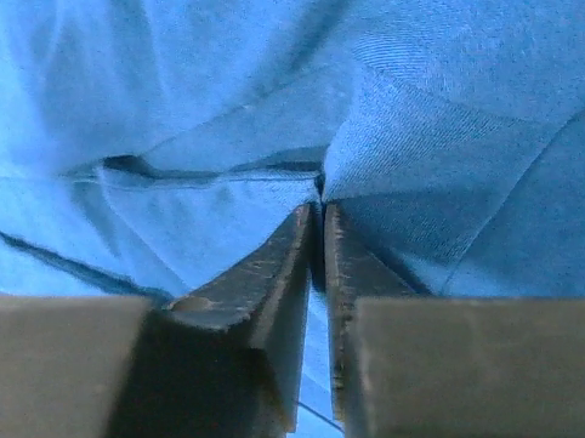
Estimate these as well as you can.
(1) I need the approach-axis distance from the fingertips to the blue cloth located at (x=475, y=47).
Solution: About 0.008m
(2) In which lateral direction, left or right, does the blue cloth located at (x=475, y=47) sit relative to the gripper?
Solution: Right
